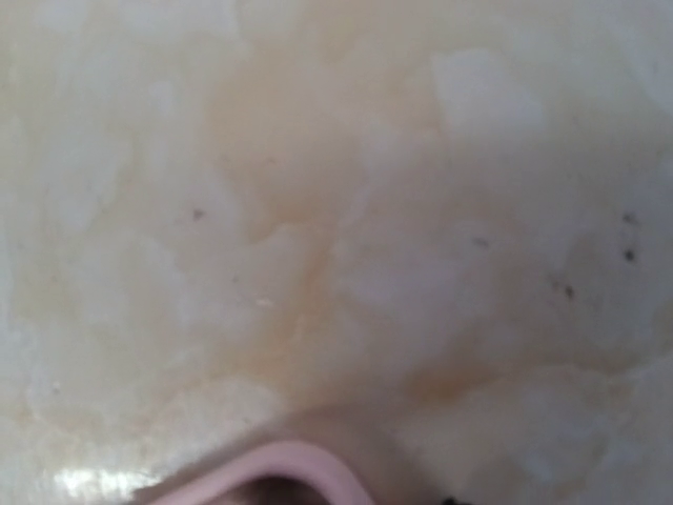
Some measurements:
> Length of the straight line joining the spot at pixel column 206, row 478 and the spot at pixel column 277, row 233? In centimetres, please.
5.3
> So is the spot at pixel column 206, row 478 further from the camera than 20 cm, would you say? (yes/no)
No.
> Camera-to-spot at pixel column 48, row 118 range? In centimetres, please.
10.8
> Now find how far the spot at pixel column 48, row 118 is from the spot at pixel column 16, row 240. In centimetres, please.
2.9
